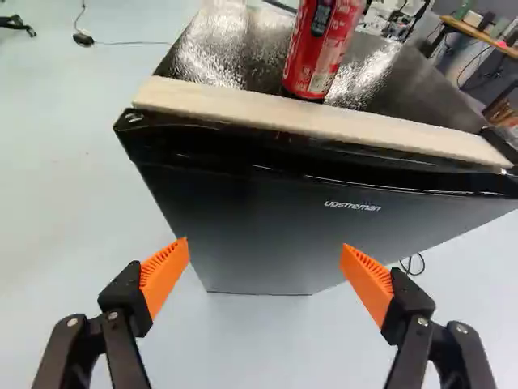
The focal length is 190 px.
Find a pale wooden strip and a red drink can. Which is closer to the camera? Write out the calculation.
Pale wooden strip: pixel (316, 117), depth ≈ 21.1 cm
Red drink can: pixel (323, 49), depth ≈ 18.2 cm
Compare the depths: 18.2 < 21.1
Closer: red drink can
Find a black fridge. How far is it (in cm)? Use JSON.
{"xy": [267, 211], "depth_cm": 25.5}
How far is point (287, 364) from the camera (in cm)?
75.8
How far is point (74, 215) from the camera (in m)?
0.840
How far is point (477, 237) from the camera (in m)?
1.262
